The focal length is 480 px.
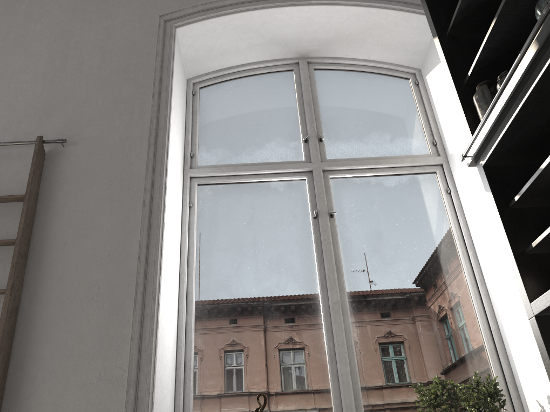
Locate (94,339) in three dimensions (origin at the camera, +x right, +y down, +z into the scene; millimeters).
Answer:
(-815, 602, 2152)

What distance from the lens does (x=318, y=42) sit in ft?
11.9

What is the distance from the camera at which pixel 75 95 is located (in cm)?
291

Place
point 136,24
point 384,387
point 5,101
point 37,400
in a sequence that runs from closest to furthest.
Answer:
point 37,400
point 384,387
point 5,101
point 136,24

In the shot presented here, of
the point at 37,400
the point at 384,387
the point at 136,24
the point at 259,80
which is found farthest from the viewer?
the point at 259,80

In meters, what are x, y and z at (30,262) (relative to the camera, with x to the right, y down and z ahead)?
(-1.20, 0.28, 2.34)

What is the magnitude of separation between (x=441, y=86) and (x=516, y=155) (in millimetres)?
1311

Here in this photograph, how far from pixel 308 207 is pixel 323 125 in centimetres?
70

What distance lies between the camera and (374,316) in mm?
2731

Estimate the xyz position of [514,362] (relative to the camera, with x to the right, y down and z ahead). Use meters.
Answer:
(1.26, 0.82, 2.51)

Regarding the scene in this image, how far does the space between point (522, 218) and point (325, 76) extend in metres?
2.08

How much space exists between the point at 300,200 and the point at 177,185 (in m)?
0.79

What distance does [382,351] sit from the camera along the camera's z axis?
2.63 meters

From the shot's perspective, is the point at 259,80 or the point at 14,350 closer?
the point at 14,350

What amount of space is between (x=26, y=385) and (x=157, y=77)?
6.00ft

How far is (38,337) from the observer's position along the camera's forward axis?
216 centimetres

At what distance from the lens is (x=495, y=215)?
208 centimetres

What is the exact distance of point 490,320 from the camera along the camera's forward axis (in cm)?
268

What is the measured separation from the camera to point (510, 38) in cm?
220

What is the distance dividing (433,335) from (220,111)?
2096mm

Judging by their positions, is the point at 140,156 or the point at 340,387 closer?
the point at 340,387

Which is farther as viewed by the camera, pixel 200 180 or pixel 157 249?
pixel 200 180

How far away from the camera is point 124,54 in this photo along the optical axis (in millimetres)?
3096
